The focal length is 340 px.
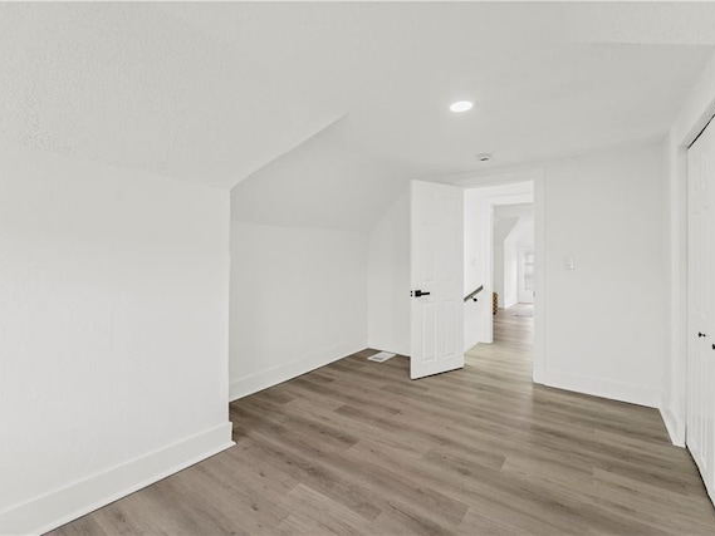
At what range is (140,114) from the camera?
161cm

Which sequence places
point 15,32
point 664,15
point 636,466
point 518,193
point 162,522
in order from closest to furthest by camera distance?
point 664,15 < point 15,32 < point 162,522 < point 636,466 < point 518,193

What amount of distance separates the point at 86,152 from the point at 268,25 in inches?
43.5

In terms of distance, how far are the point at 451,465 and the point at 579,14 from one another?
89.9 inches

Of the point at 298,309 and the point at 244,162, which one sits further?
the point at 298,309

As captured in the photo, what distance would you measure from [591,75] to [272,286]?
9.74ft

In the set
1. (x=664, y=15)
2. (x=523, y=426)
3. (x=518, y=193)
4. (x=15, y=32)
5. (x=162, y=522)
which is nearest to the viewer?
(x=664, y=15)

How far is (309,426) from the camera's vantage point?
2.57 meters

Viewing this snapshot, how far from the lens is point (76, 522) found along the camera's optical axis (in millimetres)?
1638

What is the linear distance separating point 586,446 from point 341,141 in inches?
114

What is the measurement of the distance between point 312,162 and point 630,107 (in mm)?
2355

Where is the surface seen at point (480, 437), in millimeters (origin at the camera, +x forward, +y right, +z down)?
(2415, 886, 1221)

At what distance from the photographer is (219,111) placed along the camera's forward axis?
1.76m

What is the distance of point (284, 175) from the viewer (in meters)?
3.01

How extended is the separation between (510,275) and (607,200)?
6154mm

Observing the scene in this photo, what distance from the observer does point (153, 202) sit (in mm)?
1941

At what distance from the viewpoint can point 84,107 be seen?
1.48 metres

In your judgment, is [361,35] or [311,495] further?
[311,495]

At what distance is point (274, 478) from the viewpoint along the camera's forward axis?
1960 mm

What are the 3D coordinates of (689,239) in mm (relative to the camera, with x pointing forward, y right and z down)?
(2195, 2177, -189)

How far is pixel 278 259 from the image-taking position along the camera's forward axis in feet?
11.6

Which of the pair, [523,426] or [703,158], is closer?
[703,158]

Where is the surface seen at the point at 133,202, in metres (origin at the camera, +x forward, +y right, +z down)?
(1.86, -1.24, -0.36)
